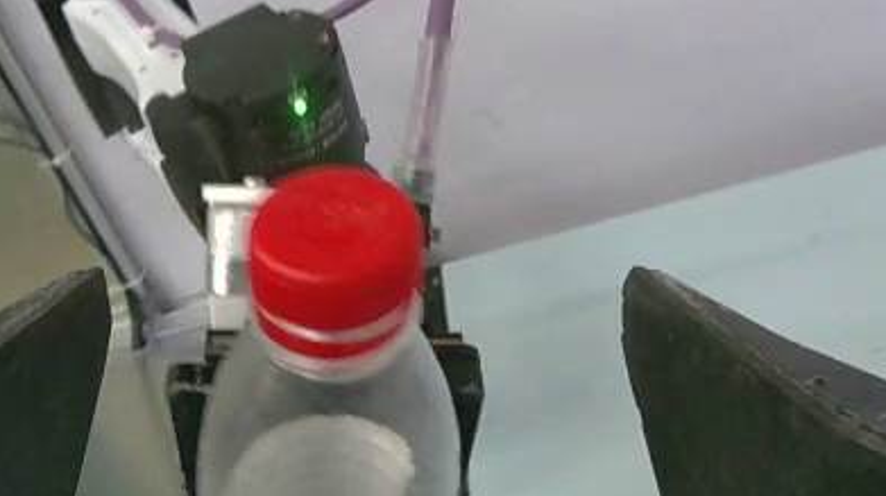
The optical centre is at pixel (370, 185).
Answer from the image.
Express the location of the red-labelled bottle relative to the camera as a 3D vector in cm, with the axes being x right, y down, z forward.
(-0.9, 5.1, 17.7)
